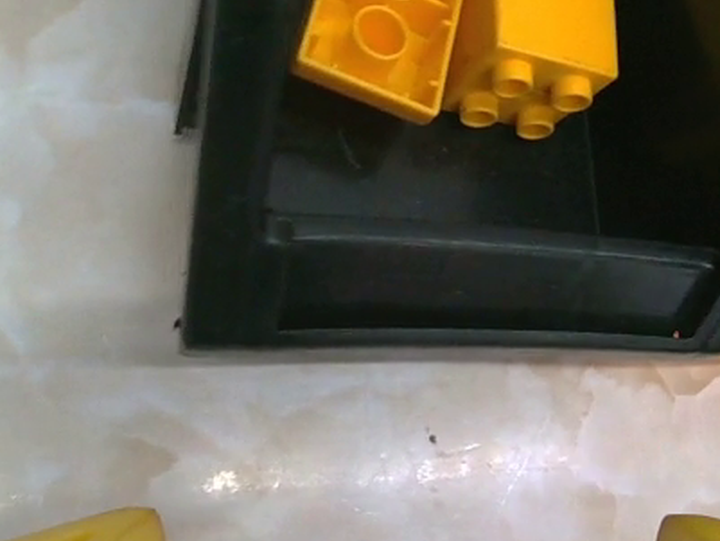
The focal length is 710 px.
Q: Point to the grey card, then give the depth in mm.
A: No grey card in this image.
